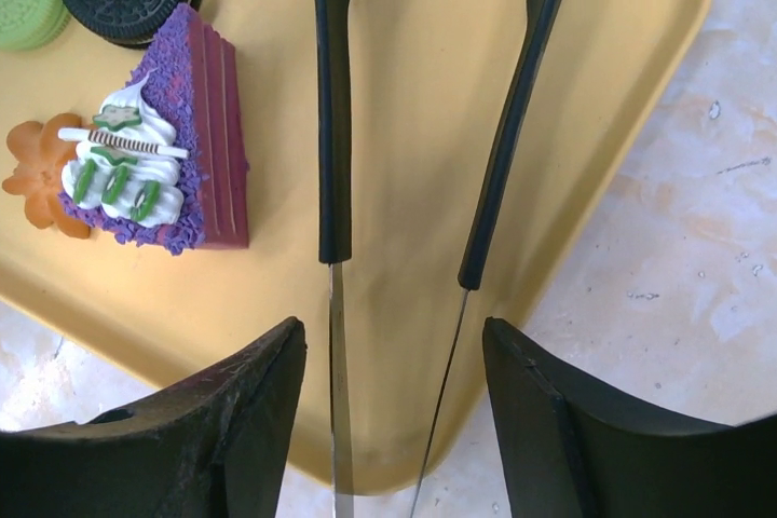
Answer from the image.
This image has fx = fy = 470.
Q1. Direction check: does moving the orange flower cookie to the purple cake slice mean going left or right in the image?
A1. Right

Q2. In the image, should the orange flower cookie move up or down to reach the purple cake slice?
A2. Up

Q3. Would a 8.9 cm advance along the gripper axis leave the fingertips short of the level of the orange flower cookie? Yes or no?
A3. No

